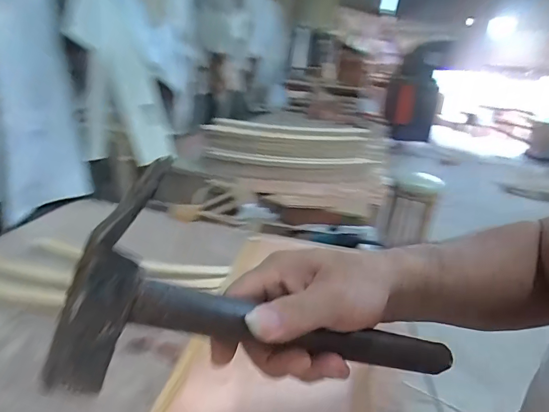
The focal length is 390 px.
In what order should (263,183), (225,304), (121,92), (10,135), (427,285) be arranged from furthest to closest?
(263,183), (121,92), (10,135), (427,285), (225,304)

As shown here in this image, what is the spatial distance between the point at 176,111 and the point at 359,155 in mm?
976

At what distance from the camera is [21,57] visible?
3.672ft

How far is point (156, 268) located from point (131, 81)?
0.707 meters

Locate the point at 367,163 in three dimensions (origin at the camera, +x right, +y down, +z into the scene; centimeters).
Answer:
(50.7, -23.2, 213.3)

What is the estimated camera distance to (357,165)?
2.063 meters

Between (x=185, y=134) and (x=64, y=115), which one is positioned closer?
(x=64, y=115)

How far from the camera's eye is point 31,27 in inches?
43.96

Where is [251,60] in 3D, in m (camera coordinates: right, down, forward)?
(-0.168, -1.044, 2.800)

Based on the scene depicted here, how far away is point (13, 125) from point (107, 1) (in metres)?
0.498

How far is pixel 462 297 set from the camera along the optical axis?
32.1cm

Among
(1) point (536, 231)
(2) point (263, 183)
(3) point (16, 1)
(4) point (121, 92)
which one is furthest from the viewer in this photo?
(2) point (263, 183)

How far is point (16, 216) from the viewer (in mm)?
1380

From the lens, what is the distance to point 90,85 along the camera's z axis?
1.322m

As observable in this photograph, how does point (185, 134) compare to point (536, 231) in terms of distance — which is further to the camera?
point (185, 134)

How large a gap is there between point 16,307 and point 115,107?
2.516 feet

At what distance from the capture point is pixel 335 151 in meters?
2.031

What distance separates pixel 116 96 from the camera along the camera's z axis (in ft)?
4.518

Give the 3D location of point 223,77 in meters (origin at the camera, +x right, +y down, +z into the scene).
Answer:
(-0.312, -0.789, 2.389)

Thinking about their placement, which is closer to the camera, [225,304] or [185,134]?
[225,304]

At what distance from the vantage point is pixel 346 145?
2077 mm

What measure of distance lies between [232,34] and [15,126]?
141.2 cm

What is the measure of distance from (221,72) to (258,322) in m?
2.243
